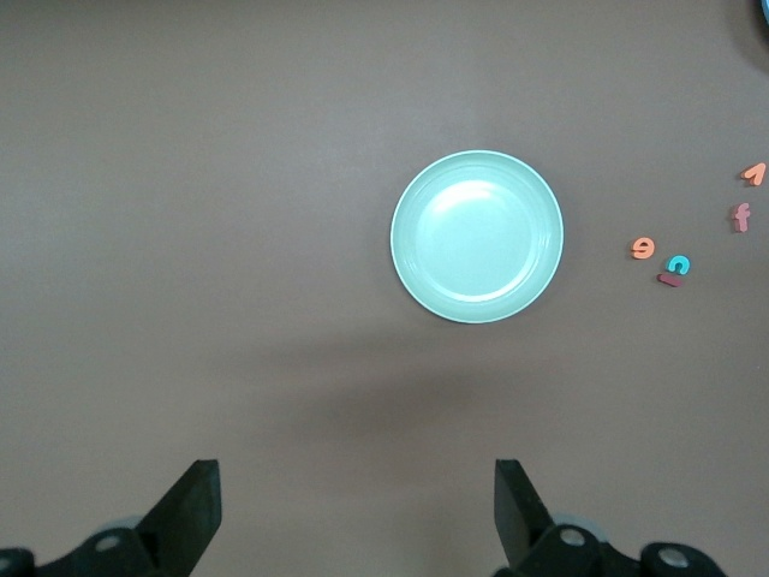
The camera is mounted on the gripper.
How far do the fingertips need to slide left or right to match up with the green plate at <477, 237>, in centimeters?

Right 11.6cm

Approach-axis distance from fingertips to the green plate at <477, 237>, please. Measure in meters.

0.399m

